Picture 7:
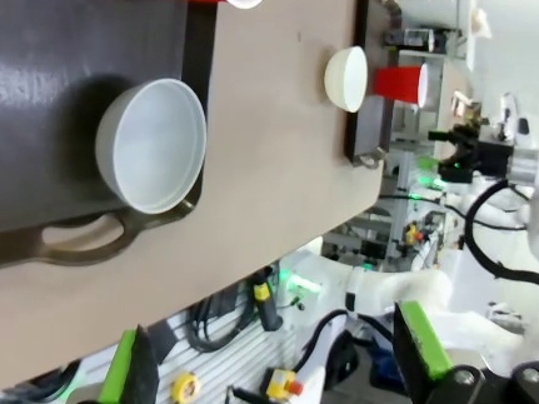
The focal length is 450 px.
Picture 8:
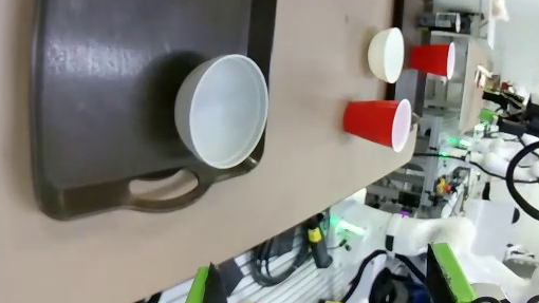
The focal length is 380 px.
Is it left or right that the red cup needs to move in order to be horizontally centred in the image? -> left
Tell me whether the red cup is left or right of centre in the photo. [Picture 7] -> right
